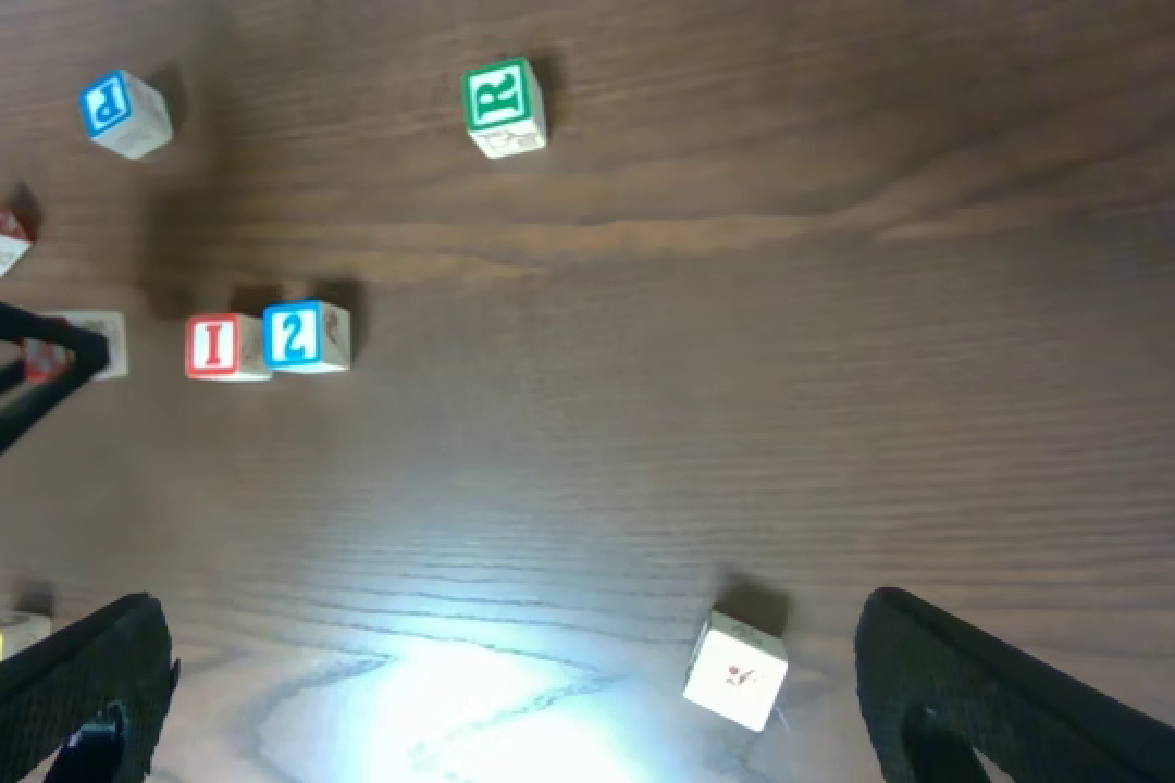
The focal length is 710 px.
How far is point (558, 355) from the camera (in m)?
0.324
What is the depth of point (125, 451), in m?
0.387
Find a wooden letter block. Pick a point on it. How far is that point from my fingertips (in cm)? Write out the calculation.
Where the fingertips would meet: pixel (501, 647), depth ≈ 9.5 cm
Wooden letter block: pixel (738, 666), depth ≈ 26.8 cm
Ahead = object depth - fingertip depth = 26.8 - 9.5 = 17.3 cm
Right of the fingertips ≈ 9.0 cm
Down from the fingertips ≈ 7.1 cm
Straight-line distance = √(ahead² + right² + down²) = √(17.3² + 9.0² + 7.1²) = 20.8 cm
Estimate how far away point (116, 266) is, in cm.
39.5
